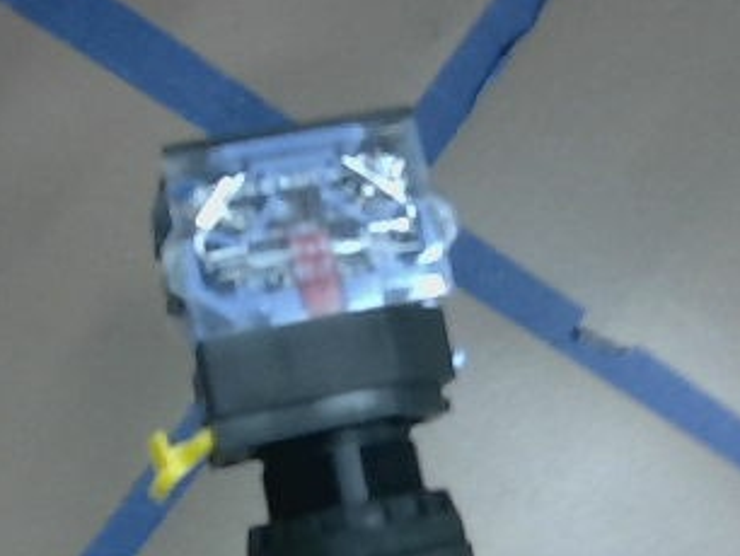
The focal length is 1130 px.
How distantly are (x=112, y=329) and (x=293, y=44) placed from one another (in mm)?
59

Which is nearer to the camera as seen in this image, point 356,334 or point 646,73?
point 356,334

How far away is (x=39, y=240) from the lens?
0.187 meters

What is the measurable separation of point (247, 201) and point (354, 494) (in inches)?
1.48

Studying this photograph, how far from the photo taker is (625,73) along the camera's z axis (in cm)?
20.8

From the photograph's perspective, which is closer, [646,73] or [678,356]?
[646,73]

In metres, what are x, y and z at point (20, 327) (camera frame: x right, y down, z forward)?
(-0.060, 0.008, 0.193)

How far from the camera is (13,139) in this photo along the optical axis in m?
0.179

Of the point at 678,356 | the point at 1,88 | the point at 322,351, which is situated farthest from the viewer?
the point at 678,356

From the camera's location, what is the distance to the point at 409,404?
0.136 metres

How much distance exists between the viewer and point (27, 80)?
0.176 meters

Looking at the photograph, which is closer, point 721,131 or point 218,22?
point 218,22

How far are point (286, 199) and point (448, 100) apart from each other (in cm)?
6.8

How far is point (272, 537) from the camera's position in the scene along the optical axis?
0.132m

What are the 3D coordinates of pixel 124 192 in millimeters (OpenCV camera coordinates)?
(-41, -14, 188)

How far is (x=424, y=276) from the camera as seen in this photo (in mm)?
140

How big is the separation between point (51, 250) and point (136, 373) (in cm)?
2.9

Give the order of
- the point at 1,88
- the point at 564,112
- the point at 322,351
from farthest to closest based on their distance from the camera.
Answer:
the point at 564,112, the point at 1,88, the point at 322,351

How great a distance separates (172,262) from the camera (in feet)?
0.449

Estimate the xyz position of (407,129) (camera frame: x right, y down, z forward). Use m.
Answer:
(0.005, -0.019, 0.146)

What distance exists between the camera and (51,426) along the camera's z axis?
20.2 centimetres

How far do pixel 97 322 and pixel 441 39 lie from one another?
0.076m

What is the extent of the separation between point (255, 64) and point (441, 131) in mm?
36
